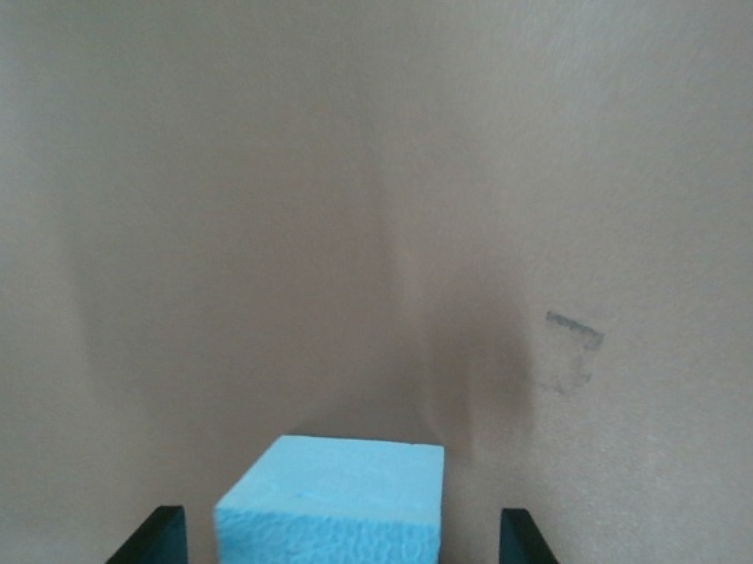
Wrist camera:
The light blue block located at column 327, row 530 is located 1.3 in from the end effector's fingertips.
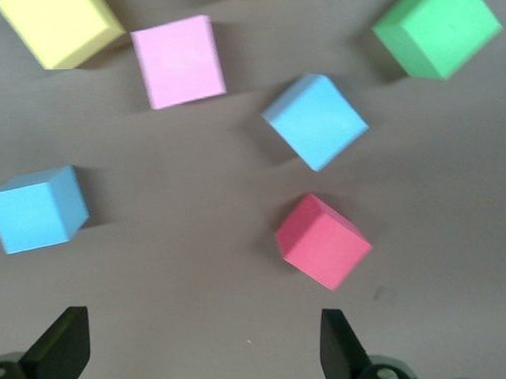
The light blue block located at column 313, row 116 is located 8.8 in from the end effector's fingertips.
